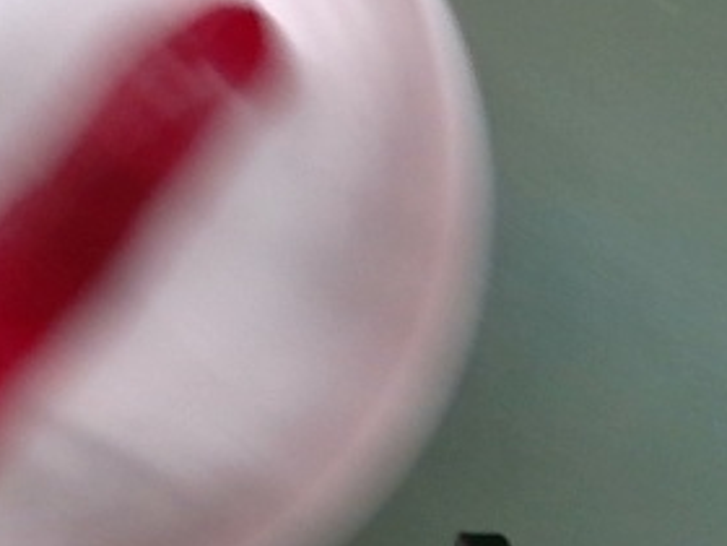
<question>From the viewpoint of this shot, is the surface at (177, 102) under 28cm away?
A. Yes B. No</question>
<answer>A.</answer>
<question>what is distance of the surface at (133, 326) to the camera
A. 42.0cm B. 22.8cm</question>
<answer>B.</answer>
<question>Quick check: how far is the surface at (133, 326) from the surface at (691, 61)?
A. 5.5cm B. 9.0cm C. 14.9cm</question>
<answer>C.</answer>
<question>How much further from the camera does the surface at (691, 61) appear to be than the surface at (229, 32)?
A. 2.1cm B. 4.3cm</question>
<answer>B.</answer>
